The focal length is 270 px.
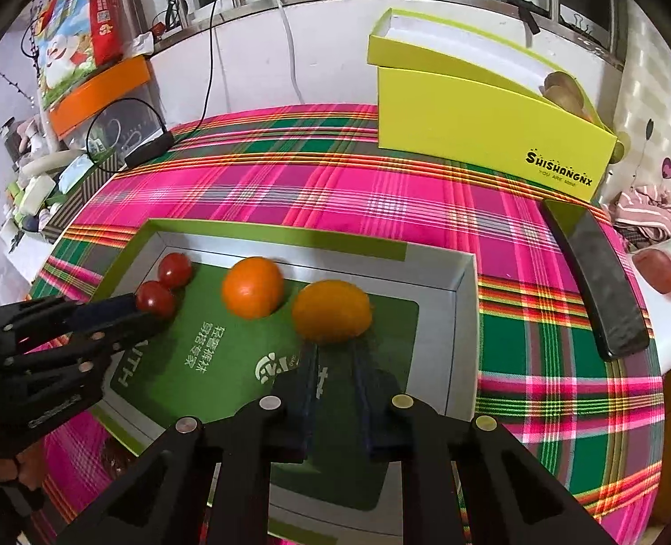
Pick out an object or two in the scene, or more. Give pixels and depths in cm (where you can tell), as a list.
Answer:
- green-rimmed tray (266,235): 16.8 cm
- flat black slab (596,284)
- yellow shoebox (480,114): 20.7 cm

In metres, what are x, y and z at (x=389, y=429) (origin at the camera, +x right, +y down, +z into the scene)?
(0.016, 0.046, 0.069)

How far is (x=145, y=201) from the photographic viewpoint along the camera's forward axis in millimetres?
277

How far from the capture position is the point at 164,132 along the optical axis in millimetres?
370

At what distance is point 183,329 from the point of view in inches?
6.34

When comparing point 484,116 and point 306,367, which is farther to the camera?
point 484,116

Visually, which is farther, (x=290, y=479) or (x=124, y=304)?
(x=124, y=304)

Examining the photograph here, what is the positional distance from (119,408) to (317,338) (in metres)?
0.150

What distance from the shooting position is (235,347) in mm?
151

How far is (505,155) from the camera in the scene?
229 mm

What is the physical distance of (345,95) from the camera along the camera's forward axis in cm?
42.7

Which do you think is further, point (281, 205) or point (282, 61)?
point (282, 61)

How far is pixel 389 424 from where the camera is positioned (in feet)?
0.233

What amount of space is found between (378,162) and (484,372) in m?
0.220

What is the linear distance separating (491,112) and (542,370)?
0.749 ft

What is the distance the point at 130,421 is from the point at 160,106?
71.0 centimetres

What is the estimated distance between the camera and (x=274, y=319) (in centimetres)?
16.1

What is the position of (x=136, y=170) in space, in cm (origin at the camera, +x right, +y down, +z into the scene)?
(-34.5, -18.1, 35.9)
